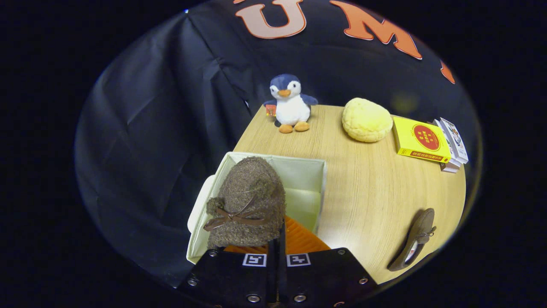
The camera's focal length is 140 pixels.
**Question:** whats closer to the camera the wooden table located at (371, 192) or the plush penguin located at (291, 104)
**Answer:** The nearer one is the wooden table.

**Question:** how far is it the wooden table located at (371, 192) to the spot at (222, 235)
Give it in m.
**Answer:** My estimate is 0.371 metres.

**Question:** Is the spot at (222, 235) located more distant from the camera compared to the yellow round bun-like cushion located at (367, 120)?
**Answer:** no

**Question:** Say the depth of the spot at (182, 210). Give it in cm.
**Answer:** 55.2 centimetres or so.

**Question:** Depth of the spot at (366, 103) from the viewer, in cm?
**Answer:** Looks like 34.8 centimetres.

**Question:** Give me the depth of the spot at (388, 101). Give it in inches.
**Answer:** Maybe 17.3 inches.

